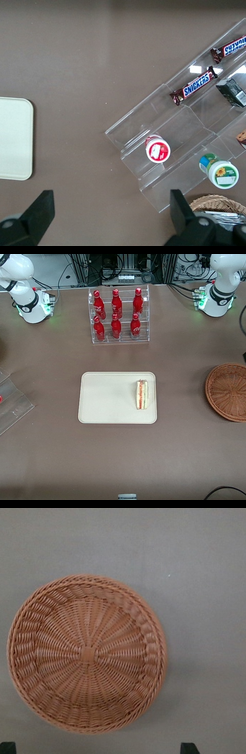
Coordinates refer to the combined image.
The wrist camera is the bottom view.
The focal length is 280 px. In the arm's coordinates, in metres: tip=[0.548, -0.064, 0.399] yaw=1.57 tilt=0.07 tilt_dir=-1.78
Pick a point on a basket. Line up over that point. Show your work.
Basket: at (87, 654)
Going straight down, the gripper lands at: (126, 654)
Offset right in the image: about -0.077 m
Offset up in the image: about 0.001 m
Image right, in the arm's axes = (cos(yaw), sin(yaw)) = (cos(1.57), sin(1.57)) = (0.001, 1.000)
Image up, in the arm's axes = (-sin(yaw), cos(yaw)) = (-1.000, 0.001)
Move = offset right * image right + offset up * image up = -0.077 * (0.001, 1.000) + 0.001 * (-1.000, 0.001) = (-0.001, -0.077) m
Goal = tip + move = (0.548, -0.064) + (-0.001, -0.077) = (0.547, -0.141) m
Length of the move = sqrt((-0.001)^2 + (-0.077)^2) = 0.077 m
Lined up already (within 0.02 m)? 0.077 >= 0.02, so no
